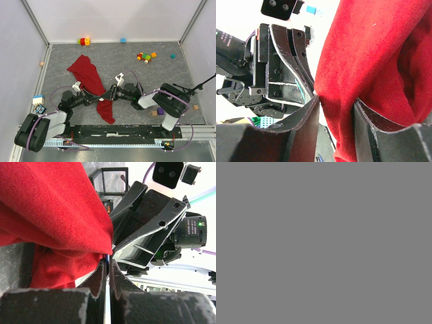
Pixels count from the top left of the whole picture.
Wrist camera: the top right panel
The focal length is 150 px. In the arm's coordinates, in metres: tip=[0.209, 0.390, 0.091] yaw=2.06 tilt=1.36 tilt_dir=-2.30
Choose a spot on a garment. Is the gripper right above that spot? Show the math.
Garment: at (376, 60)
Spot straight below the gripper: (388, 103)
Gap right in the picture ≈ 0.055 m (measured in the arm's xy plane; from this camera angle, the point appears left of the landing spot)
Gap up in the picture ≈ 0.021 m
Picture right, in the arm's axes = (cos(yaw), sin(yaw)) = (cos(2.06), sin(2.06)) = (-0.470, 0.883)
Picture up, in the arm's axes = (-sin(yaw), cos(yaw)) = (-0.883, -0.470)
Move = gap right × picture right + gap up × picture up = 0.055 × (-0.470, 0.883) + 0.021 × (-0.883, -0.470) = (-0.044, 0.039) m
Target = tip + move = (0.209, 0.390) + (-0.044, 0.039) = (0.165, 0.429) m
Length of the move = √((-0.044)² + 0.039²) = 0.059 m
Lined up (within 0.02 m)? 0.059 ≥ 0.02, so no
